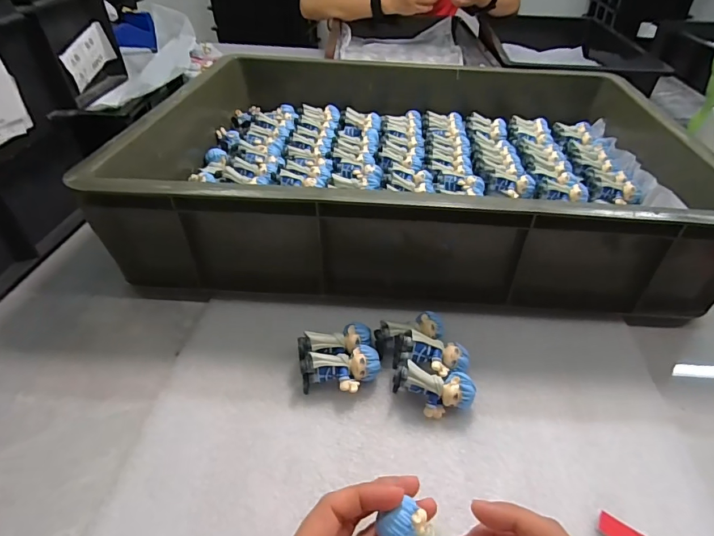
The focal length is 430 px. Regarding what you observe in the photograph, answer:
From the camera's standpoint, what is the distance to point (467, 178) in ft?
1.694

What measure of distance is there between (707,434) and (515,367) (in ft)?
0.490

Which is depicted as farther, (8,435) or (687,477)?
(8,435)

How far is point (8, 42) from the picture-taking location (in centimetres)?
39.1

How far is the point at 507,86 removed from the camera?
684 millimetres

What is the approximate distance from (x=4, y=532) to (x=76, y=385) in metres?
0.115

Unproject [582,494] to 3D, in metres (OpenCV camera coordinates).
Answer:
(0.154, 0.155, 0.282)

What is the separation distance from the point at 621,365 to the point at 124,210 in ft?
1.482

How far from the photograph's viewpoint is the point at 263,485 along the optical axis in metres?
0.301

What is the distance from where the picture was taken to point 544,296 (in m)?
0.405

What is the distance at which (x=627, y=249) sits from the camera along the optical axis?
0.358 metres

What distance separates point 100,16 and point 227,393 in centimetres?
44.0

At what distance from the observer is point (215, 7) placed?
1981 millimetres

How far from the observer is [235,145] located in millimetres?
589

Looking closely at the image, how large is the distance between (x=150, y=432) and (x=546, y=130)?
0.617m

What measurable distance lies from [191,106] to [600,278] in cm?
51.0

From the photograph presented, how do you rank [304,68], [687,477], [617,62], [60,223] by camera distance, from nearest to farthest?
[687,477], [60,223], [304,68], [617,62]

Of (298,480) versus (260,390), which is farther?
(260,390)

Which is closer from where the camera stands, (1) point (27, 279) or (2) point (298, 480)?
(2) point (298, 480)

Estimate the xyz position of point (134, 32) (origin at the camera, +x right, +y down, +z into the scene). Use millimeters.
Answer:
(-443, -472, 905)

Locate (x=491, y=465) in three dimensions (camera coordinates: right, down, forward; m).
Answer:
(0.098, 0.142, 0.302)

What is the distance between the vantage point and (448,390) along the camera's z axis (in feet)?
1.064

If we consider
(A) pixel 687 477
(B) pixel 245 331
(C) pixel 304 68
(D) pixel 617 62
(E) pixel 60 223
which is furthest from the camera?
(D) pixel 617 62
